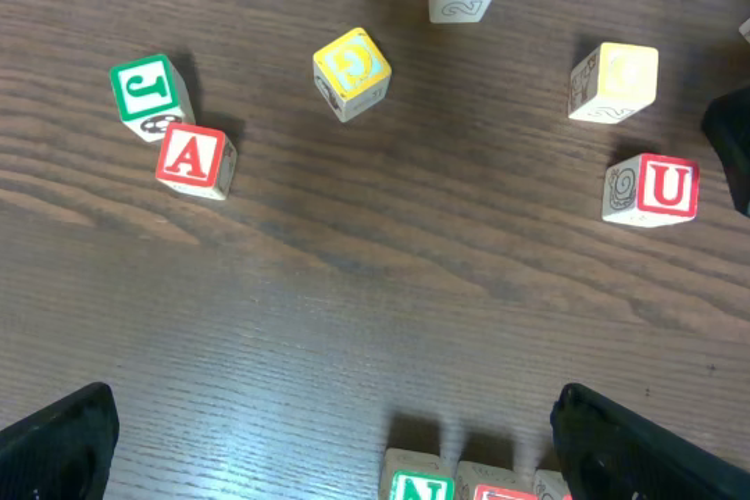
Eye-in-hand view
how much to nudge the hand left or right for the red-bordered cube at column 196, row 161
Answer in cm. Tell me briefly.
7 centimeters to the left, more or less.

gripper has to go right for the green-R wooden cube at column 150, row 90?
no

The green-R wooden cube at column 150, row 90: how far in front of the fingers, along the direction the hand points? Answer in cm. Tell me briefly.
Something like 17 centimeters.

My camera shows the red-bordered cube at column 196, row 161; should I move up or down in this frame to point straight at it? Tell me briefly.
The answer is up.

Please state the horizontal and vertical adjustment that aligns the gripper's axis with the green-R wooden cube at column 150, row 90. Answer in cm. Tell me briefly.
It's 9 centimeters to the left and 5 centimeters up.

